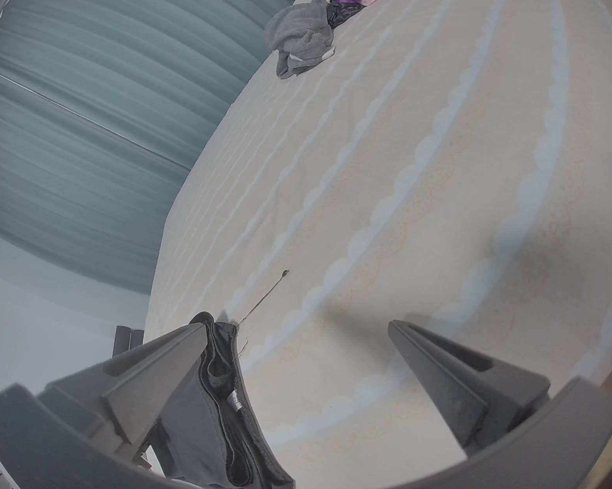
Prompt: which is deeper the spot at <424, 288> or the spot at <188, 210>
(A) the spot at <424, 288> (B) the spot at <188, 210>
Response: (B)

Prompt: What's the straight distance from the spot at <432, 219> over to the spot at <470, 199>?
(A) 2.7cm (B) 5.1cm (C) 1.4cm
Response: (A)

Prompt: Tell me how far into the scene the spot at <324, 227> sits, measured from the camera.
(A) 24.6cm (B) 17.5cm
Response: (B)

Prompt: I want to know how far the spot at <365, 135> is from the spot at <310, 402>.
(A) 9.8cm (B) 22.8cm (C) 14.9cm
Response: (B)

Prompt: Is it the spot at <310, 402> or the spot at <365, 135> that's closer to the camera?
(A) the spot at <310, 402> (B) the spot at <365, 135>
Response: (A)

